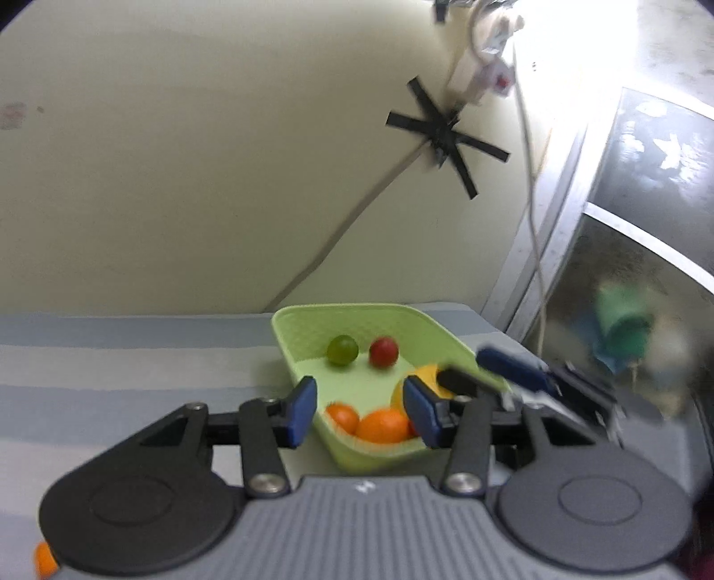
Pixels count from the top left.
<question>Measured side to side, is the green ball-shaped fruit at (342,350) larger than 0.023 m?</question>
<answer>Yes.</answer>
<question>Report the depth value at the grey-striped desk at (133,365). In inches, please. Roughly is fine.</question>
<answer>Estimated at 9 in.</answer>
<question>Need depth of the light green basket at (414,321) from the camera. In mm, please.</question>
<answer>That's 357 mm.</answer>
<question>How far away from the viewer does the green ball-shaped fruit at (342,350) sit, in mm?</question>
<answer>Its depth is about 307 mm.</answer>
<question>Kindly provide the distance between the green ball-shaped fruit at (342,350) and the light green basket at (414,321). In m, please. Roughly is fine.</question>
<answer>About 0.09 m apart.</answer>
